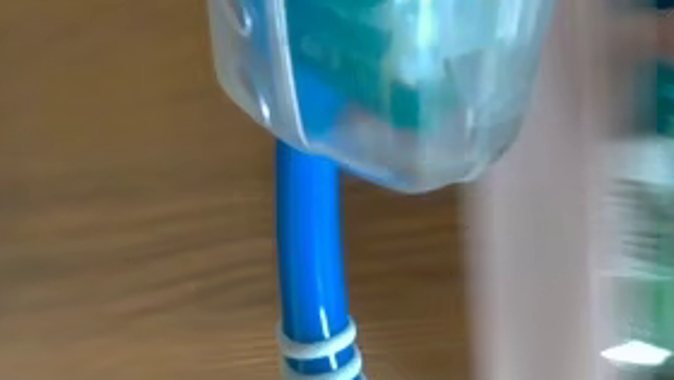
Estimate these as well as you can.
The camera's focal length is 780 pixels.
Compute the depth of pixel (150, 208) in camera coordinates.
Approximately 229 mm.
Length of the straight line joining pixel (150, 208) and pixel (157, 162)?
Around 14 mm.
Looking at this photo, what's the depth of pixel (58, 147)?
Roughly 225 mm.
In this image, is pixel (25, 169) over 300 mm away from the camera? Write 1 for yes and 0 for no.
0
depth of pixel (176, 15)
Pixel (176, 15) sits about 226 mm away.
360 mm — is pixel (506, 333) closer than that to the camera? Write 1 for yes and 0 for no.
1
